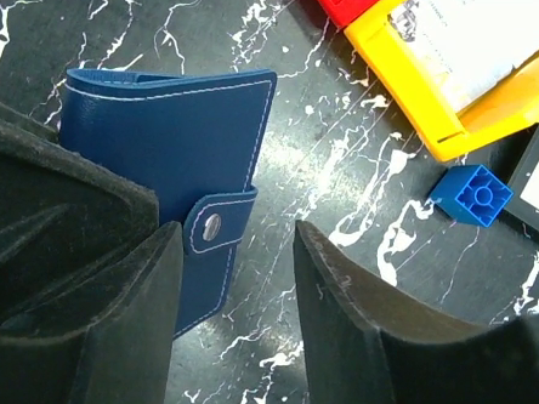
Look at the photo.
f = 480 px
If the robot picked up the small blue block seen at (469, 193), it would carry it to the card holder seen at (183, 136) by moving it to the left in the frame.
In distance from the camera, the card holder seen at (183, 136) compared with the small blue block seen at (469, 193) is closer.
